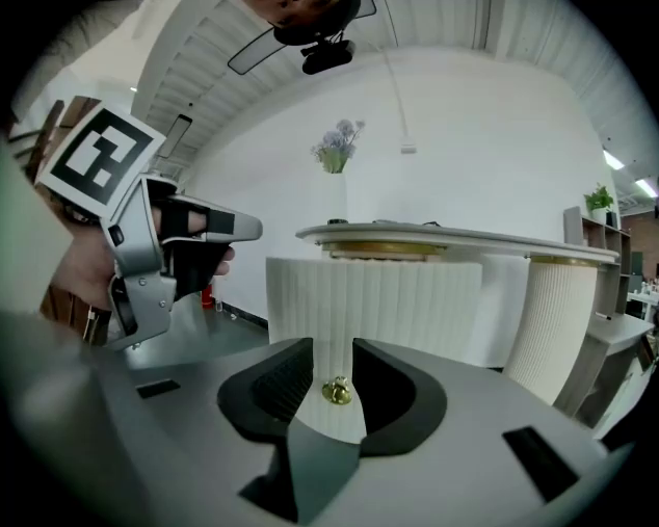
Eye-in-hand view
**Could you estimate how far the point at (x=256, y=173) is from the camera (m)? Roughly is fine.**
1.28

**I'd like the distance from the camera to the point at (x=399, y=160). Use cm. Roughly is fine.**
77

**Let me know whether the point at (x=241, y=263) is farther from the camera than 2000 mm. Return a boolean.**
False

